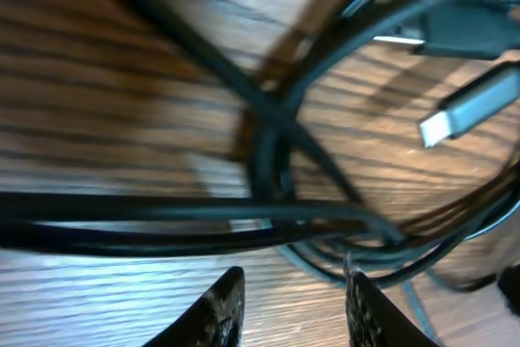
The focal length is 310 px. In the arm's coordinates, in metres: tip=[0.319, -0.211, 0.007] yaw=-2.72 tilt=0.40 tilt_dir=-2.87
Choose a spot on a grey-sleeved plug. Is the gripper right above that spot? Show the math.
Grey-sleeved plug: at (490, 93)
Going straight down, the gripper lands at: (282, 256)
Error right in the picture ≈ 0.069 m
Error up in the picture ≈ 0.050 m
Picture right, in the arm's axes = (cos(yaw), sin(yaw)) = (cos(-2.72), sin(-2.72)) = (-0.912, -0.409)
Picture up, in the arm's axes = (-sin(yaw), cos(yaw)) = (0.409, -0.912)
Move = error right × picture right + error up × picture up = 0.069 × (-0.912, -0.409) + 0.050 × (0.409, -0.912) = (-0.042, -0.074) m
Target = tip + move = (0.319, -0.211) + (-0.042, -0.074) = (0.277, -0.285) m
Length of the move = √((-0.042)² + (-0.074)²) = 0.085 m
Lined up (within 0.02 m)? 0.085 ≥ 0.02, so no
